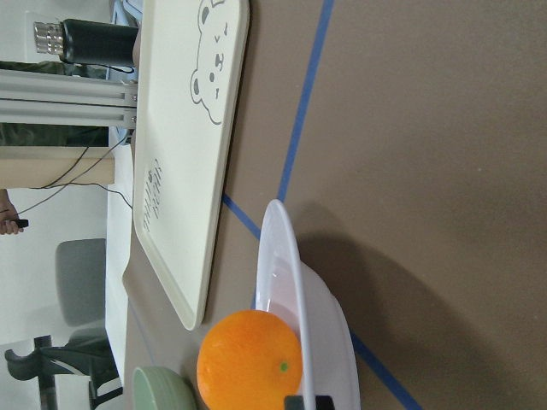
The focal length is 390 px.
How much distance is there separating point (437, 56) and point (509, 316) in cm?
12.3

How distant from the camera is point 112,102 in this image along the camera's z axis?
0.572m

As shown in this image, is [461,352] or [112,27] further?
[112,27]

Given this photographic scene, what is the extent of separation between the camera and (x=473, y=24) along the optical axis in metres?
0.173

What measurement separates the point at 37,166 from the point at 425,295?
1266mm

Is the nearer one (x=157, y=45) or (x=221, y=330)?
(x=221, y=330)

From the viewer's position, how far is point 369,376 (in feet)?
0.787

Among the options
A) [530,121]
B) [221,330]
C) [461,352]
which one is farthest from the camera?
[221,330]

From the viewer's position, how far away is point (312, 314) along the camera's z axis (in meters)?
0.186

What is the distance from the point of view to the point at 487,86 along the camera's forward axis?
6.72 inches

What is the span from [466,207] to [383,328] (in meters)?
0.088

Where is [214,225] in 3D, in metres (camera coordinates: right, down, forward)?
(-0.059, 0.022, 0.395)

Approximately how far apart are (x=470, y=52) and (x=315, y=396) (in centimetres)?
15.8

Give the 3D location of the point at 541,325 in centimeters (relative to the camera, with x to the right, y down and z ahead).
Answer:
(10.9, 4.9, 15.9)

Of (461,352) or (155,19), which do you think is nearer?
(461,352)

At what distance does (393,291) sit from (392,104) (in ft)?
0.339

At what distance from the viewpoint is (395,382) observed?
224mm

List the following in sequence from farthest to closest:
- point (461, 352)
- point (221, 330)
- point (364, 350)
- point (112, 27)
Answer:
1. point (112, 27)
2. point (364, 350)
3. point (221, 330)
4. point (461, 352)

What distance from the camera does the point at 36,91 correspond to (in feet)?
1.693

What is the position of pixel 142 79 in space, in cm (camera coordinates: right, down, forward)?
(-18.3, -17.4, 55.0)

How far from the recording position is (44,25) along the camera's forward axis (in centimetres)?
65.1

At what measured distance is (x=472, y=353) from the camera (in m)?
0.184

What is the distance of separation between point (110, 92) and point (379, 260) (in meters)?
0.489
